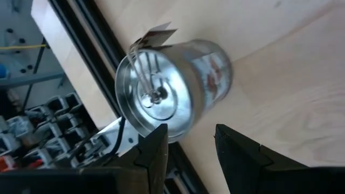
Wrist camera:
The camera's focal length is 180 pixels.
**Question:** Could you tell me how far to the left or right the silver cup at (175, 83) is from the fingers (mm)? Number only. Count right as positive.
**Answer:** -9

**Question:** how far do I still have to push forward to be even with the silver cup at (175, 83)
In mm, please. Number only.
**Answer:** 24

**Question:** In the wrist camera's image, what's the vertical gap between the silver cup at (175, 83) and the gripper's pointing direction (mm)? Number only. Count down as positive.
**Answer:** -23

